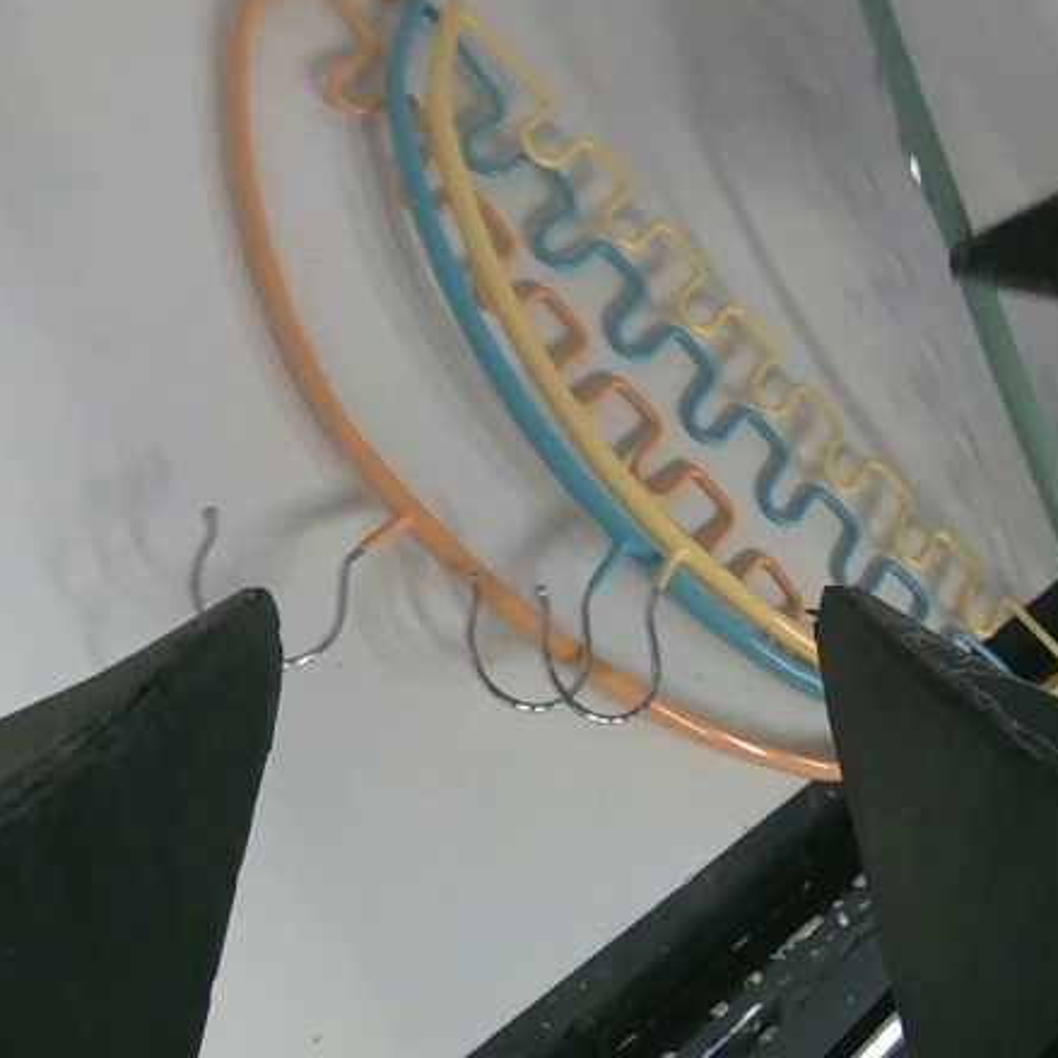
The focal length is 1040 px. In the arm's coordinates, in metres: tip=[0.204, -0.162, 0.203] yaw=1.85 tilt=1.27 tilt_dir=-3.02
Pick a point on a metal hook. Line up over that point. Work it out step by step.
Metal hook: at (529, 707)
Spot straight below the gripper: (249, 742)
Gap right in the image ≈ 0.094 m
Gap up in the image ≈ 0.017 m
Image right, in the arm's axes = (cos(yaw), sin(yaw)) = (cos(1.85), sin(1.85)) = (-0.276, 0.961)
Image up, in the arm's axes = (-sin(yaw), cos(yaw)) = (-0.961, -0.276)
Move = gap right × image right + gap up × image up = 0.094 × (-0.276, 0.961) + 0.017 × (-0.961, -0.276) = (-0.042, 0.086) m
New position = tip + move = (0.204, -0.162) + (-0.042, 0.086) = (0.162, -0.076) m
Length of the move = √((-0.042)² + 0.086²) = 0.096 m
Lined up before moving (within 0.02 m)? 0.096 ≥ 0.02, so no
